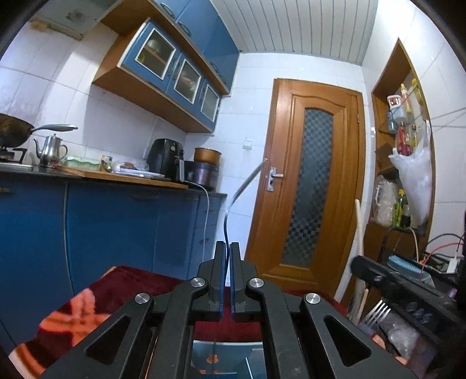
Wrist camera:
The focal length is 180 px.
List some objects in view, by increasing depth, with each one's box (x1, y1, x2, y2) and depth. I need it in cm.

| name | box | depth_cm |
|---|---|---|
| wooden cutting board | [54, 165, 188, 189] | 43.1 |
| black air fryer | [147, 139, 184, 182] | 104.9 |
| wooden door | [246, 79, 365, 296] | 128.0 |
| brown pot | [194, 148, 221, 166] | 136.5 |

